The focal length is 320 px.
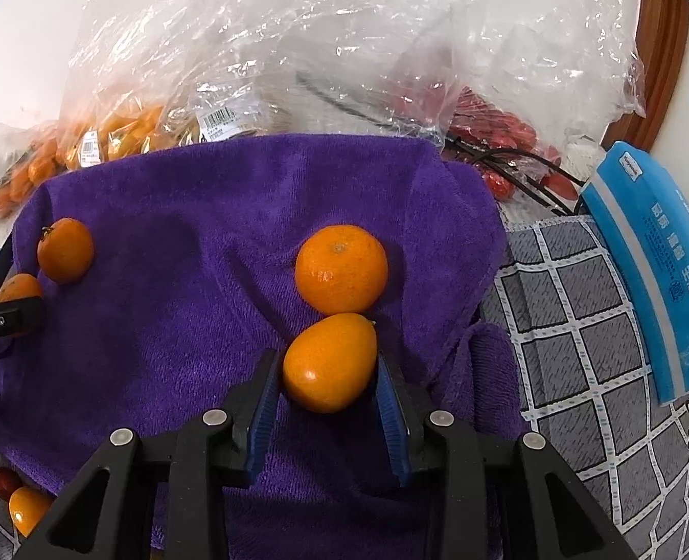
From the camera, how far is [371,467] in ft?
0.337

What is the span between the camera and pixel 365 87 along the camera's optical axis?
0.174m

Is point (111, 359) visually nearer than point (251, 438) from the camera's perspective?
No

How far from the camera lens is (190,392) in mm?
120

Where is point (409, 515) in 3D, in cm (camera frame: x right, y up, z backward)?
(2.4, -8.1, -8.5)

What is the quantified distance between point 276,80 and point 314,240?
0.126 m

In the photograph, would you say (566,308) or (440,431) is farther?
(566,308)

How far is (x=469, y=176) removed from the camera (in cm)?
15.6

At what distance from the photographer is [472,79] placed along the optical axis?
221mm

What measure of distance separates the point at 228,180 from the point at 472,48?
23.9cm

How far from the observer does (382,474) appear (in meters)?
0.101

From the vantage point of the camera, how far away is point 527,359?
0.131m

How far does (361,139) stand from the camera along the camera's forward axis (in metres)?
0.169

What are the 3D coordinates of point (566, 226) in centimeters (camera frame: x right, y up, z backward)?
(14.2, 3.4, -16.3)

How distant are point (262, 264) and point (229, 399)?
0.276ft

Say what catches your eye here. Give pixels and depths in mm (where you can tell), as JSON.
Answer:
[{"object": "round mandarin", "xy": [342, 268], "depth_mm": 125}, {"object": "grey checked cloth", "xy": [577, 339], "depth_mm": 130}, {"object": "oval orange fruit", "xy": [329, 362], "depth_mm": 102}, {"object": "blue packet", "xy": [654, 263]}]

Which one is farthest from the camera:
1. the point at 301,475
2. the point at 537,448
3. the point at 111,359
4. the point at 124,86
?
the point at 124,86

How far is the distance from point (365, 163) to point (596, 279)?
15.4 cm
